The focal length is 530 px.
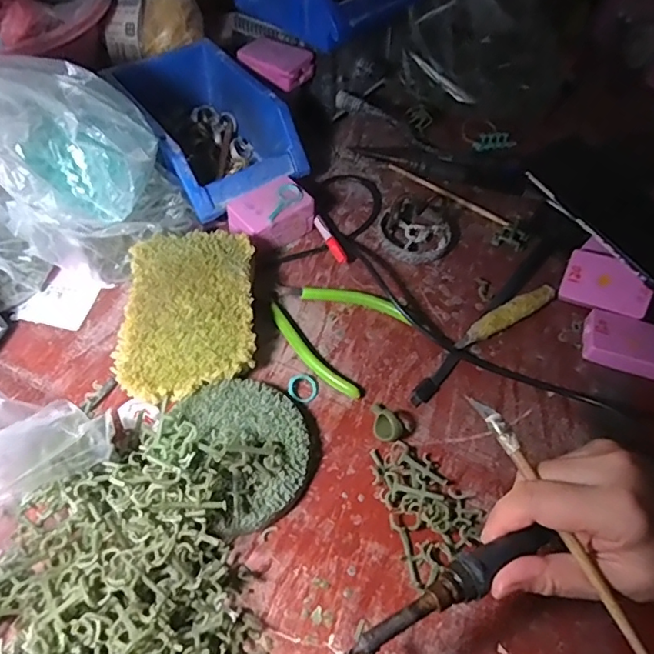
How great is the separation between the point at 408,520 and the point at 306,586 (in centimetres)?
7.8

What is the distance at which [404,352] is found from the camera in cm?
43.8

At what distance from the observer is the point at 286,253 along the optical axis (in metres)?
0.489

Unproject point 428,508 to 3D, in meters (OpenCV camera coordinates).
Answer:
(0.068, 0.122, 0.358)

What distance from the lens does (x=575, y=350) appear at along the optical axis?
451mm

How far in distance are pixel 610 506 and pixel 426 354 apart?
196mm

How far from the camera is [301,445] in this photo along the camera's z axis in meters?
0.367

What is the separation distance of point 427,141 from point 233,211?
25.8 centimetres

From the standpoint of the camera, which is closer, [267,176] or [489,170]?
[267,176]

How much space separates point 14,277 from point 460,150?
459 mm

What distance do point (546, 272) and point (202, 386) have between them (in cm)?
33.3

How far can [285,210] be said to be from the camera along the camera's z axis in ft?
1.535

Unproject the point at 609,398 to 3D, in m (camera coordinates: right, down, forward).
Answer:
(0.226, 0.057, 0.428)

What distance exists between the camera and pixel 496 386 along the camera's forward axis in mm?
426

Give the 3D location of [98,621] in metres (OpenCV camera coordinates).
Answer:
(-0.122, 0.157, 0.284)

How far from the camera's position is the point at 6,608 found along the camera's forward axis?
11.17 inches

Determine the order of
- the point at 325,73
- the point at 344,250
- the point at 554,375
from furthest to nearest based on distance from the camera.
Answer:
the point at 325,73
the point at 344,250
the point at 554,375

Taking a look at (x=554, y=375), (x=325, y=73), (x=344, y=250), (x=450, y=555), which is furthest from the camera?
(x=325, y=73)

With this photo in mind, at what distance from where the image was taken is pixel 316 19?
50.2cm

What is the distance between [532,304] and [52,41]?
0.494 m

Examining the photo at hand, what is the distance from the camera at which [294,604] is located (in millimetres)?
328

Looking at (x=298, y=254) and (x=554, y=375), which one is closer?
(x=554, y=375)

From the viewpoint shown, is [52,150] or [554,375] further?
[554,375]
